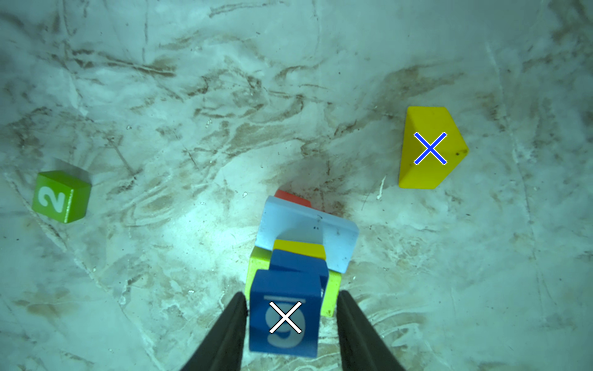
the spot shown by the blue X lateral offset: 9.1 centimeters right
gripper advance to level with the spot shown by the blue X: 6.6 centimeters
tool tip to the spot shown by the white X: 0.9 centimeters
